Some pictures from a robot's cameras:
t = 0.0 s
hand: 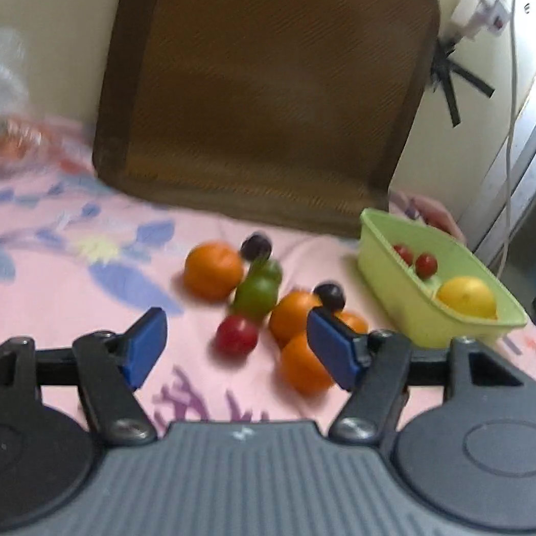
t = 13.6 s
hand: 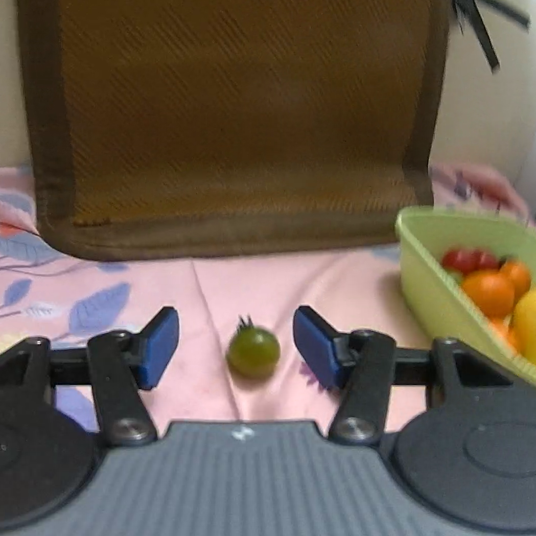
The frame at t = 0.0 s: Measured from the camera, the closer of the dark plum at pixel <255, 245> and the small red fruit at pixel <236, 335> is the small red fruit.
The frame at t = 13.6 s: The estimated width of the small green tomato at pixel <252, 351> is twenty-six millimetres.
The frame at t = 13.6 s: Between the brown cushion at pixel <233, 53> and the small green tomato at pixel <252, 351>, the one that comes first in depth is the small green tomato.
